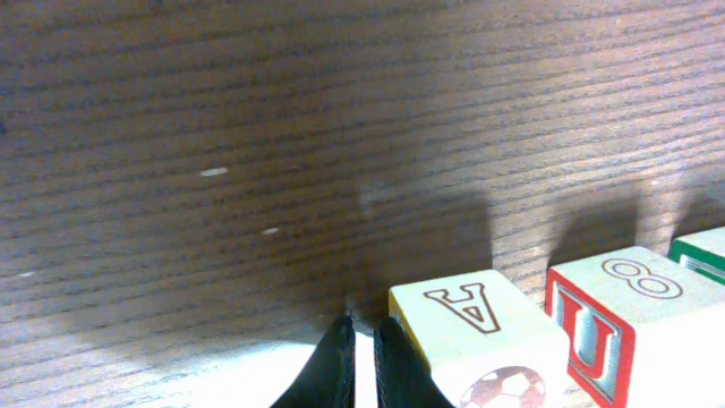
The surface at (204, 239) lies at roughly 3.2 inches from the camera.
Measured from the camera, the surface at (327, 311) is 3.7 inches away.
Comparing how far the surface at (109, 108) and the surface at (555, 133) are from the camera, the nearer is the surface at (109, 108).
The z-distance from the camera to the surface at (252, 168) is 3.1 inches.
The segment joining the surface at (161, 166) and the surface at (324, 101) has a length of 1.4 inches.
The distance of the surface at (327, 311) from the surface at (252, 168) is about 1.6 inches.
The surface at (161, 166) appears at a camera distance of 3.0 inches.
